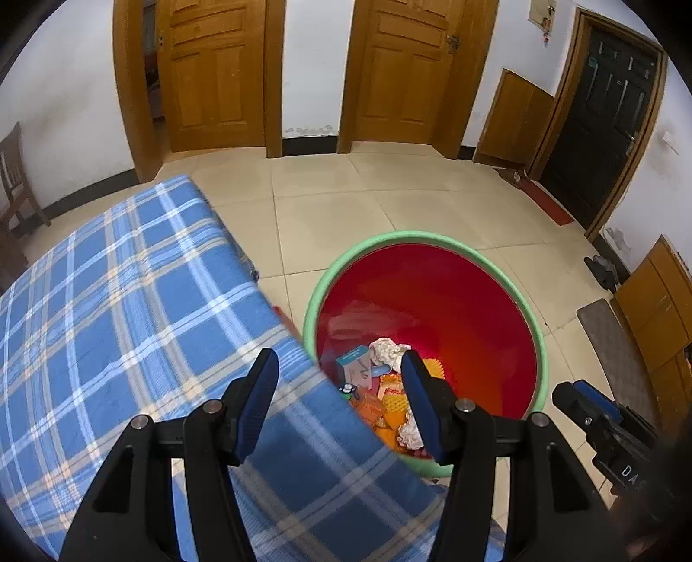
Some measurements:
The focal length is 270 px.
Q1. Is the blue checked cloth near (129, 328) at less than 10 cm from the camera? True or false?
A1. False.

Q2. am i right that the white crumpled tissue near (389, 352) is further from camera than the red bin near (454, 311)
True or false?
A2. True.

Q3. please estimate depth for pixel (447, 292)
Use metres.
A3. The camera is 0.331 m from pixel (447, 292).

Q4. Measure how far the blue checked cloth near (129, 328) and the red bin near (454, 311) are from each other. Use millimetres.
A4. Looks like 373 mm.

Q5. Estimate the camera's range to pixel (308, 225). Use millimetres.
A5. Looks like 1108 mm.

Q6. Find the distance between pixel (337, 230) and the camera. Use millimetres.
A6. The camera is 1103 mm from pixel (337, 230).

